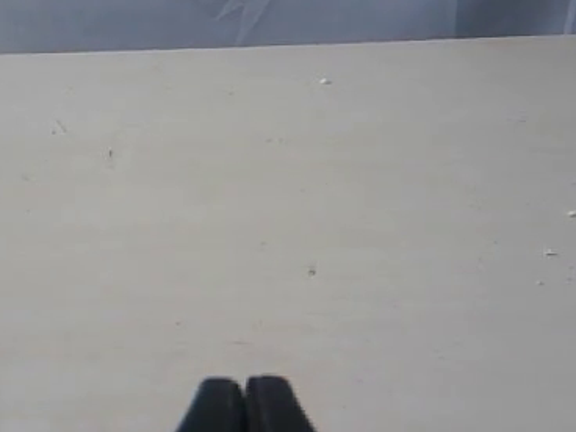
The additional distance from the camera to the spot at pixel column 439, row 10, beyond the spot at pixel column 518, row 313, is 40.0 centimeters.
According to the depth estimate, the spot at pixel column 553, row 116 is 57.8 centimeters from the camera.
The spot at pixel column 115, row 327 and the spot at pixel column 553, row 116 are 36.3 centimeters apart.
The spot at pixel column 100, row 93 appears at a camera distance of 61.3 centimeters.
